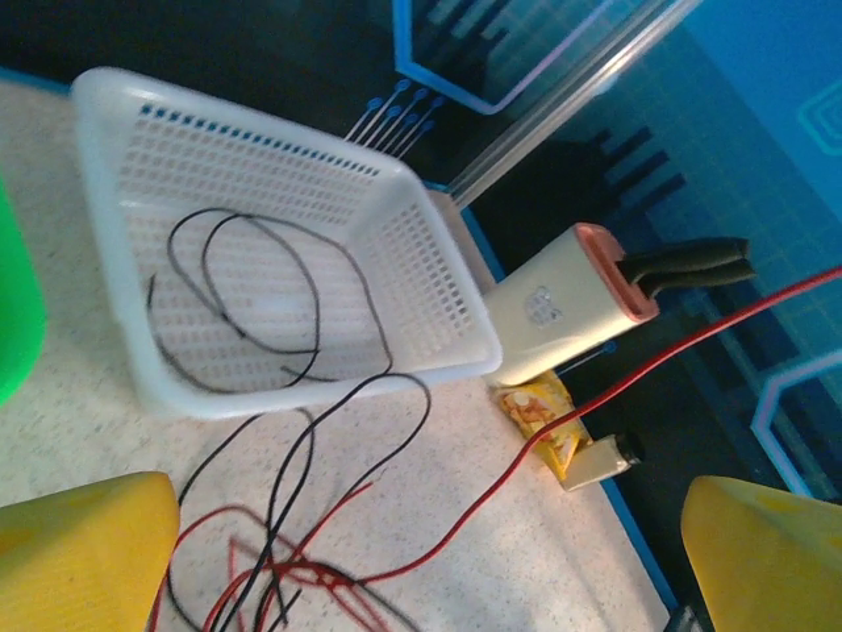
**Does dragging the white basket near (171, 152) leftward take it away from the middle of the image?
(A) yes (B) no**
(A)

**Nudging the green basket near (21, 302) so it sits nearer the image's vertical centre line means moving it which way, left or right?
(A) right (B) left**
(A)

